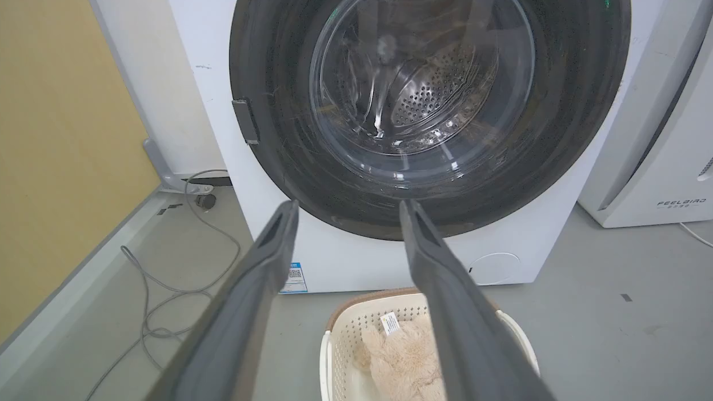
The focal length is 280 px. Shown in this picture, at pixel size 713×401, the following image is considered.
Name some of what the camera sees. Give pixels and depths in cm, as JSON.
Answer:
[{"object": "yellow wall", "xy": [49, 135], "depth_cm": 63.8}]

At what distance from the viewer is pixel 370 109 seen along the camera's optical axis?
439mm

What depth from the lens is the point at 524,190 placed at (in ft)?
1.397

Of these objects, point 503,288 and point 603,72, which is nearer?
point 603,72

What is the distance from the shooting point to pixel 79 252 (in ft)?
2.379

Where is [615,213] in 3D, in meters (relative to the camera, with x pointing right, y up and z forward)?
(0.708, -0.036, 0.741)

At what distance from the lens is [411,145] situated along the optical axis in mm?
474

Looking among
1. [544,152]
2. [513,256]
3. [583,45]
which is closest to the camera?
[583,45]

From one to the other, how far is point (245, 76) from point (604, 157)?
3.009 feet

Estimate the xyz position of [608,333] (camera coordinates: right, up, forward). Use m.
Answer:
(0.525, -0.279, 0.565)

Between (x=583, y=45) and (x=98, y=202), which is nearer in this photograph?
(x=583, y=45)

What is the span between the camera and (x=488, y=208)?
1.468ft

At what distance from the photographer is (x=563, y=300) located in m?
0.633

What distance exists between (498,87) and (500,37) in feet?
0.238

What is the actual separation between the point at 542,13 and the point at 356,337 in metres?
0.552

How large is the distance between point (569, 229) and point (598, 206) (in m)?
0.107

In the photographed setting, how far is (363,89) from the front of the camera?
1.369 feet

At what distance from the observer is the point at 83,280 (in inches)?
29.21
